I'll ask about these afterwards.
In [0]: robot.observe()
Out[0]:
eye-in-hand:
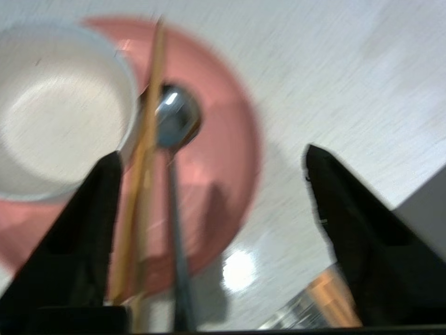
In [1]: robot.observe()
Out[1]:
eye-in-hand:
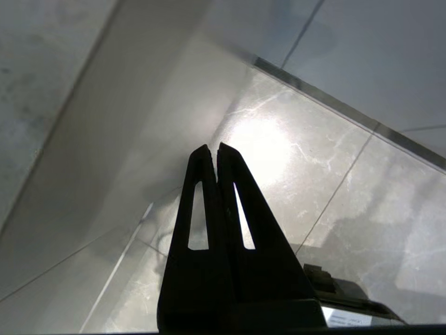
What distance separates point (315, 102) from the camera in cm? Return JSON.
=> {"result_cm": 89.3}
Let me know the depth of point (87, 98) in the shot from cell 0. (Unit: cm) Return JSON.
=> {"result_cm": 22.0}
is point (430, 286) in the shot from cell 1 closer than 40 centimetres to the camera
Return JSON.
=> {"result": false}
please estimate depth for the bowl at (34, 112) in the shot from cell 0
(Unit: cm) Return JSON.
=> {"result_cm": 21.2}
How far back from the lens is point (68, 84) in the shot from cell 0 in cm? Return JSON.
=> {"result_cm": 22.1}
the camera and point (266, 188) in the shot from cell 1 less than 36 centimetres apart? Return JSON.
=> {"result": false}
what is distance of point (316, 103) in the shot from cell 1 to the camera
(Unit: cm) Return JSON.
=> {"result_cm": 89.2}
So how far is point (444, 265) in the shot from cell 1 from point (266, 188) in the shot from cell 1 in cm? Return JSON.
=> {"result_cm": 51.6}
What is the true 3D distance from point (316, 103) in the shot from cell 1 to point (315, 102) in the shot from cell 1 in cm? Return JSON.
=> {"result_cm": 0.3}
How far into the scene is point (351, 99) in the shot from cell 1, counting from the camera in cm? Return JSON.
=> {"result_cm": 75.0}
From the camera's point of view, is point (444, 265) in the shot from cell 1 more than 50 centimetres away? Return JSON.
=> {"result": true}
